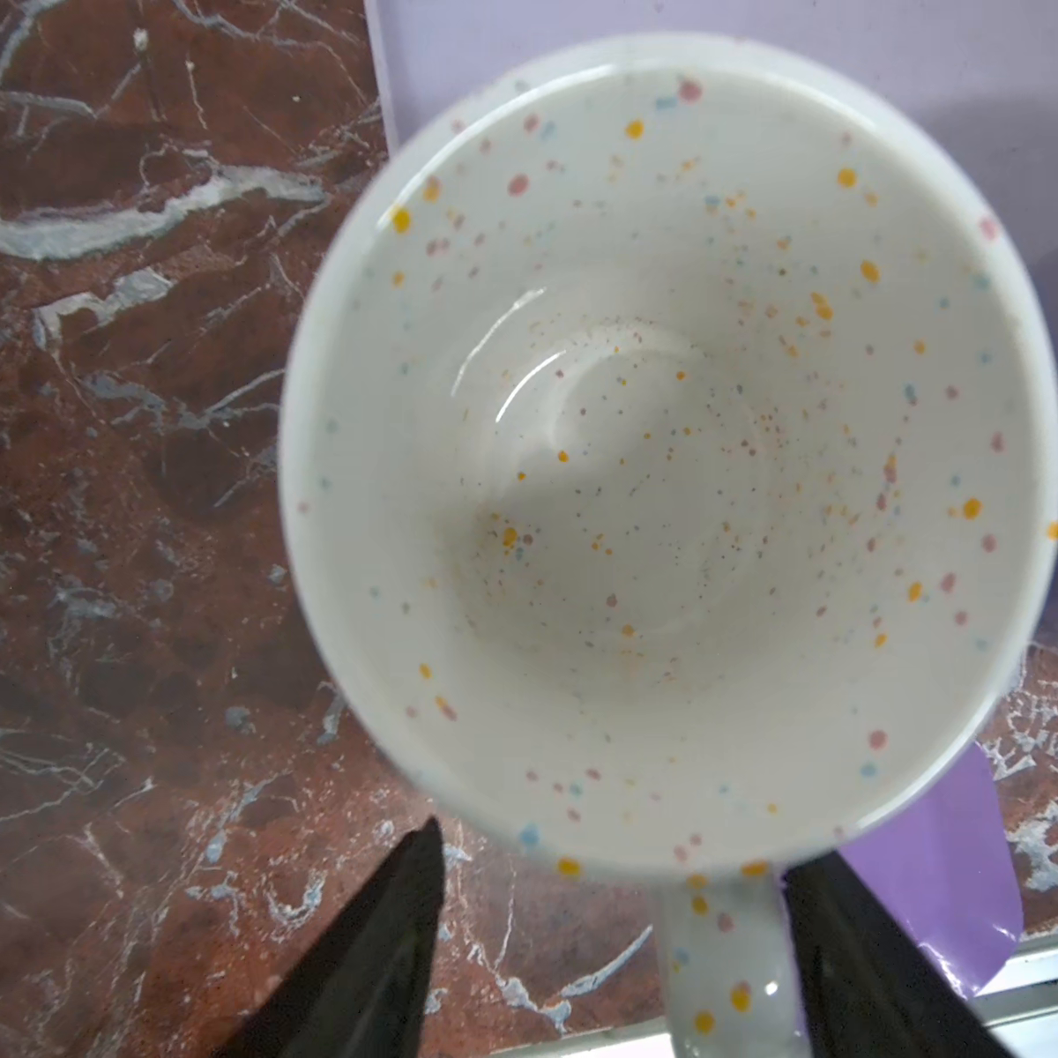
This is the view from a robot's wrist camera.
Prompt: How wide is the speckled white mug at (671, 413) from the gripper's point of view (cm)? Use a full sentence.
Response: The width of the speckled white mug at (671, 413) is 8.8 centimetres.

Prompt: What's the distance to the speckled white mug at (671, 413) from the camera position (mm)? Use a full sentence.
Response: The depth of the speckled white mug at (671, 413) is 152 millimetres.

